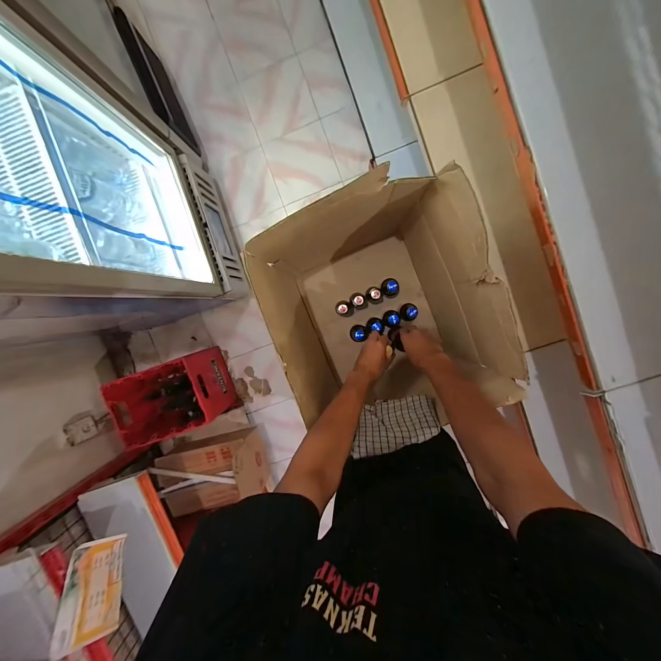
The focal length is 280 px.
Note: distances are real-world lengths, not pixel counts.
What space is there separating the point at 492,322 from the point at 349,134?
1.130 meters

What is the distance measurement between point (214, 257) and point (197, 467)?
882mm

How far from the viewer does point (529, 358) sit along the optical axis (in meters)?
0.916

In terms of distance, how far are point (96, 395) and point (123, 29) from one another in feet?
4.526

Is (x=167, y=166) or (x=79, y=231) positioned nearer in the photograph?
(x=79, y=231)

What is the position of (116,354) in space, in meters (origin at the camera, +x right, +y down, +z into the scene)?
(-1.105, 0.123, 1.437)

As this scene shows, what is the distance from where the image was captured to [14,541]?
2.549ft

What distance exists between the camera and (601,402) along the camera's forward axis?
1.832 feet

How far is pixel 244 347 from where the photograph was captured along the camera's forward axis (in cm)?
140.5

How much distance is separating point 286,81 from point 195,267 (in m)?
0.953

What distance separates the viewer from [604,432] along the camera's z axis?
57.4cm

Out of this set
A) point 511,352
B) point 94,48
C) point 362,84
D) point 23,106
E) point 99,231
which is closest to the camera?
point 511,352

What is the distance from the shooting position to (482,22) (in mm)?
520

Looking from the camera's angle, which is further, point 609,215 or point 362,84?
point 362,84

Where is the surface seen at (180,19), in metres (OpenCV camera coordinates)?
(-0.658, -1.365, 1.219)

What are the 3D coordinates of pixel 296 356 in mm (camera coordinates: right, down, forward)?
(-68, 53, 561)

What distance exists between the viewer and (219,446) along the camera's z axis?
47.25 inches

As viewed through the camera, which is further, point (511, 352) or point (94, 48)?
point (94, 48)

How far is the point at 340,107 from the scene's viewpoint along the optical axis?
1.193 meters

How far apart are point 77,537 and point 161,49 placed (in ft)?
6.499

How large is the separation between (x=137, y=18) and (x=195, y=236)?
1112mm

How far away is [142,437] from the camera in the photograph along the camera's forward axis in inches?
47.17

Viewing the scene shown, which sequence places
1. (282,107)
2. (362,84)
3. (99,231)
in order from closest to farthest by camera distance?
(99,231) → (362,84) → (282,107)
